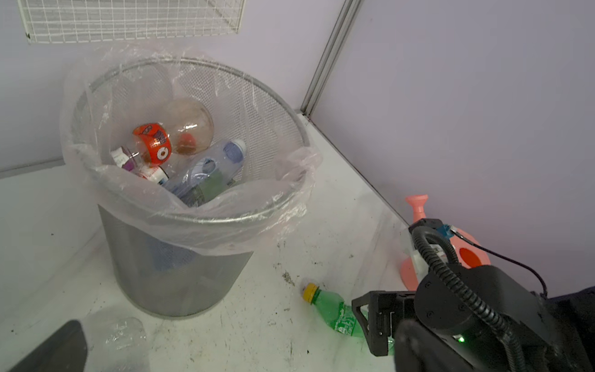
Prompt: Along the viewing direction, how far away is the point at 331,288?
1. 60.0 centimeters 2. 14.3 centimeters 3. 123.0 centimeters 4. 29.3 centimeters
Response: 1. 60.0 centimeters

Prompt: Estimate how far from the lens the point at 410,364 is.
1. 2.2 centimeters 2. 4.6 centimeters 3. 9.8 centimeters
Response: 3. 9.8 centimeters

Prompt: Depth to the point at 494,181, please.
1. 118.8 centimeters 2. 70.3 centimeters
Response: 2. 70.3 centimeters

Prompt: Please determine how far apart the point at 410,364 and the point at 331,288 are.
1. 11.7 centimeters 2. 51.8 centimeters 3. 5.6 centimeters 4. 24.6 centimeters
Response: 2. 51.8 centimeters

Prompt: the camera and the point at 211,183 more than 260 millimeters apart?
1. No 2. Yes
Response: 2. Yes

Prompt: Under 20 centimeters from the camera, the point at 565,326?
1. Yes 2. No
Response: 2. No

